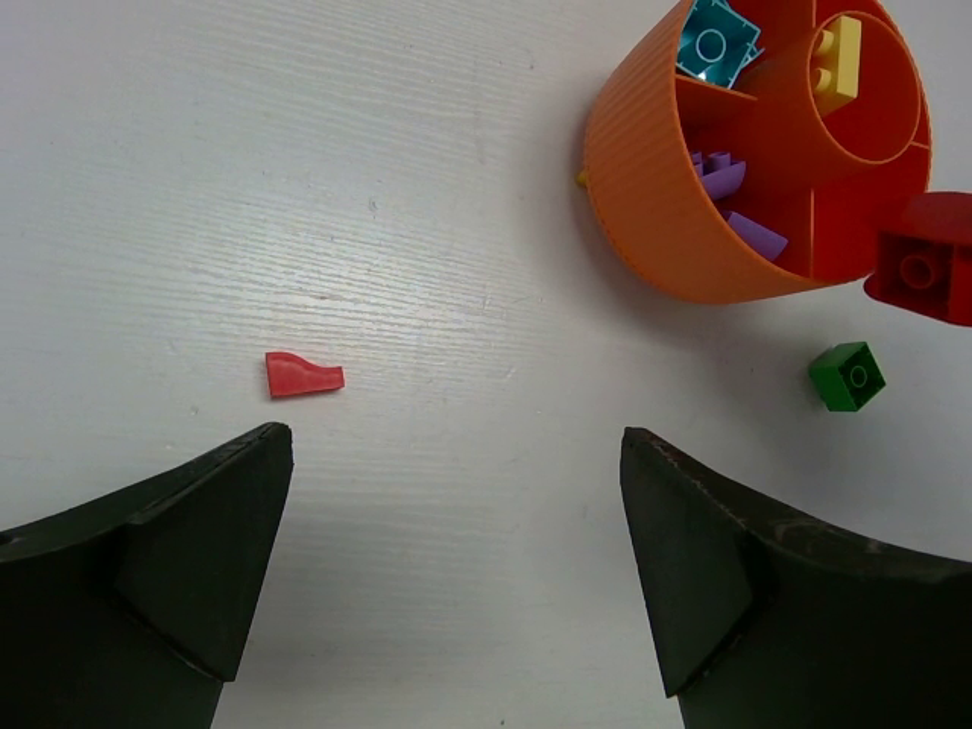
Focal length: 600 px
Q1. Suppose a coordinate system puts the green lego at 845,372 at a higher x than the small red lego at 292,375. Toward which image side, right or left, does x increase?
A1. right

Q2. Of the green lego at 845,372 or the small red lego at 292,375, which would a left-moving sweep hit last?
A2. the small red lego

